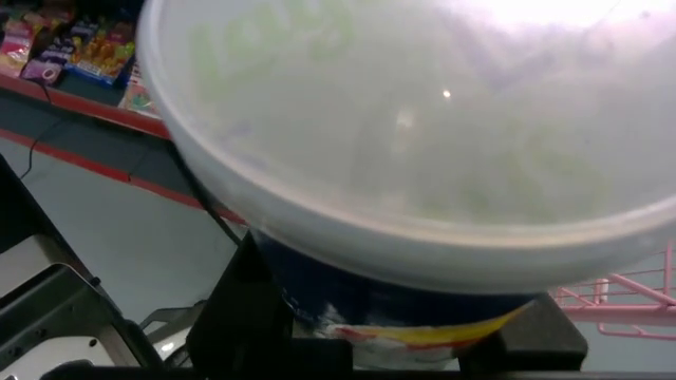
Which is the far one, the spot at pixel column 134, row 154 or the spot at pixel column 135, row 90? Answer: the spot at pixel column 134, row 154
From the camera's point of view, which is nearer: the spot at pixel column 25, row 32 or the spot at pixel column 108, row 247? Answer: the spot at pixel column 25, row 32
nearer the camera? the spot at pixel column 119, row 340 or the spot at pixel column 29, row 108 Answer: the spot at pixel column 119, row 340
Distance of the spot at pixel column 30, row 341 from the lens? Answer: roughly 36.1 centimeters
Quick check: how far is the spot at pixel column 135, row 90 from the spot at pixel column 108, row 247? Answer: roughly 66.7 centimeters
